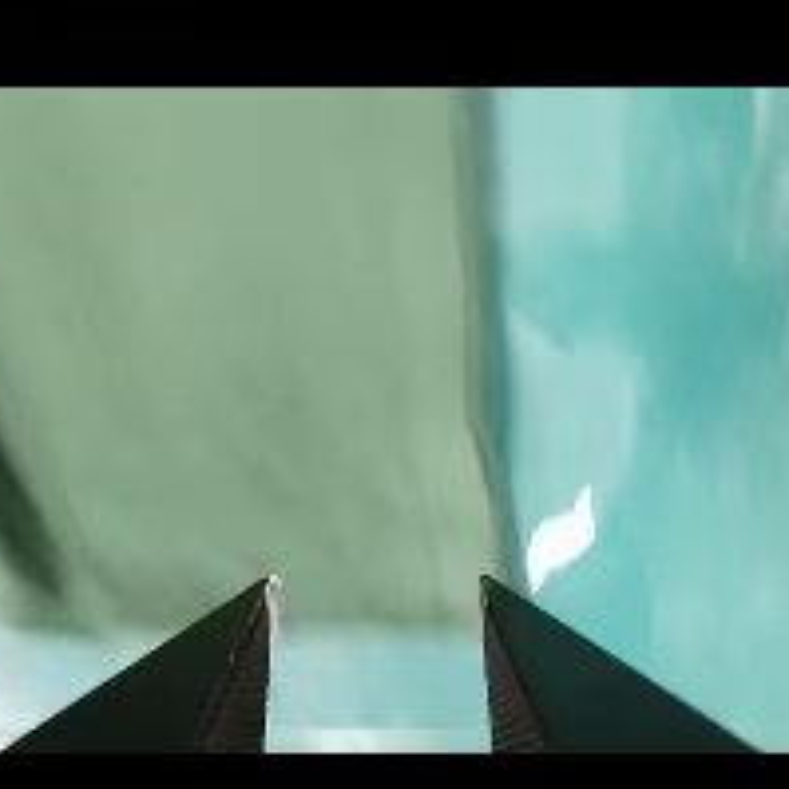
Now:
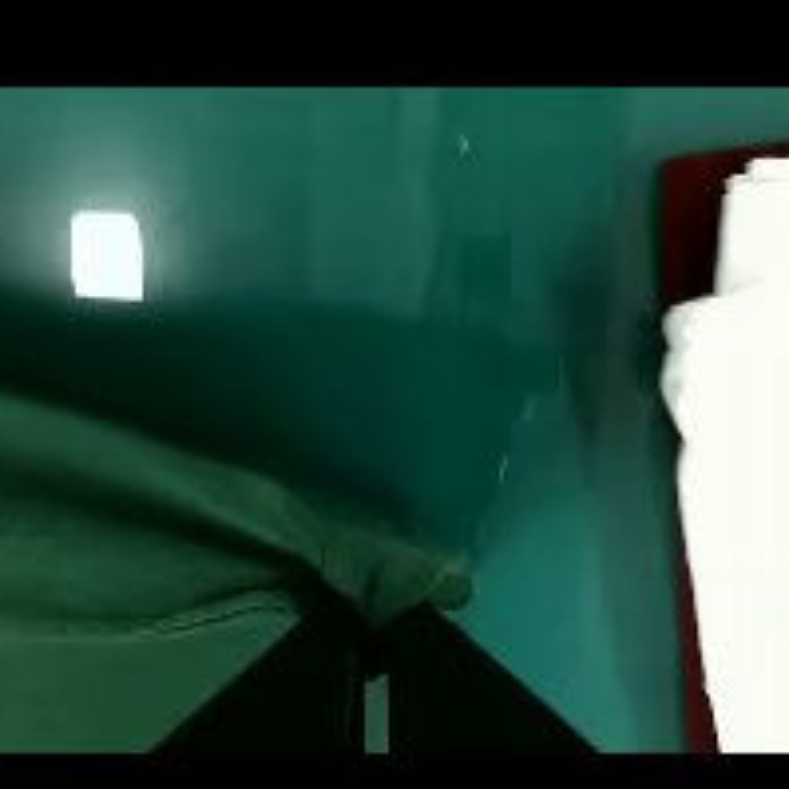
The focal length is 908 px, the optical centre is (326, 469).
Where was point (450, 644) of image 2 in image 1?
on the gripper
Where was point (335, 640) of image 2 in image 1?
on the gripper
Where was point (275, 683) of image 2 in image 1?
on the gripper
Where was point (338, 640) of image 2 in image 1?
on the gripper
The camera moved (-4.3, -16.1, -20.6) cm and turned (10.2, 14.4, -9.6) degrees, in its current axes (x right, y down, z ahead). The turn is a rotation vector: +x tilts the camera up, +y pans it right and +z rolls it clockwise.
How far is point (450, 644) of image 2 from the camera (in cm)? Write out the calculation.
Same point in image 1: it moves with the camera, so can't triangulate
Depth ≈ 13.4 cm
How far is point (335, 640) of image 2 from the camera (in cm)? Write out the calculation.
Same point in image 1: it moves with the camera, so can't triangulate
Depth ≈ 13.7 cm
